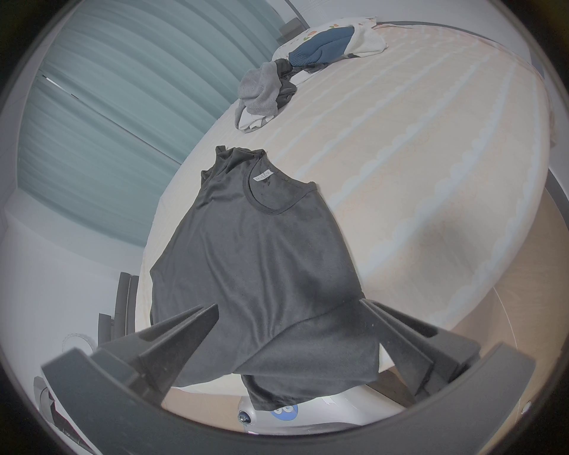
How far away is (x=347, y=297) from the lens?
114mm

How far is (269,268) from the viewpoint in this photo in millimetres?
178

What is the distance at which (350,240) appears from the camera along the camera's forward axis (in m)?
0.140

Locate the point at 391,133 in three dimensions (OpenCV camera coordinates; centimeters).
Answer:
(13.4, -11.8, 14.9)

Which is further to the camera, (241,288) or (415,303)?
(241,288)

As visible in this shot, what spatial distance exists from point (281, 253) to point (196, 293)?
8.05 inches

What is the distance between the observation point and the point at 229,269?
0.221 metres

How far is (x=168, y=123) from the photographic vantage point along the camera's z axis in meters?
1.022

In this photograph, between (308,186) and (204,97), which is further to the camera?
(204,97)

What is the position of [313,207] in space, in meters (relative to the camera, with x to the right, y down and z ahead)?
(0.035, -0.023, 0.173)

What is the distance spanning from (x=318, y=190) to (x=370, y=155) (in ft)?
0.252

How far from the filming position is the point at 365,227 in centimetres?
13.5

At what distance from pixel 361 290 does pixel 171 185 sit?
4.461 ft

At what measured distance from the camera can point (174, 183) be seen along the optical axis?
94.1cm

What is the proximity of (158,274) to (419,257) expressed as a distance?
2.138 ft

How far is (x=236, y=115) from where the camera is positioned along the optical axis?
0.438 m

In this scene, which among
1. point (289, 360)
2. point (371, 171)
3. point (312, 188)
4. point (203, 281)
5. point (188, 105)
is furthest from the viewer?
point (188, 105)

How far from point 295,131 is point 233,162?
14.9cm

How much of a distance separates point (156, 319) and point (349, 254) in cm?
56.2

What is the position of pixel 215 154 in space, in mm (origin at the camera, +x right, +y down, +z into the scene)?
(-263, -281, 524)

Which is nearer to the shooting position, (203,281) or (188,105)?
(203,281)

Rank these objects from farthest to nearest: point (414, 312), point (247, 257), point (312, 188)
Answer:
point (247, 257), point (312, 188), point (414, 312)

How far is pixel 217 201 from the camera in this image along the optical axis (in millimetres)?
326
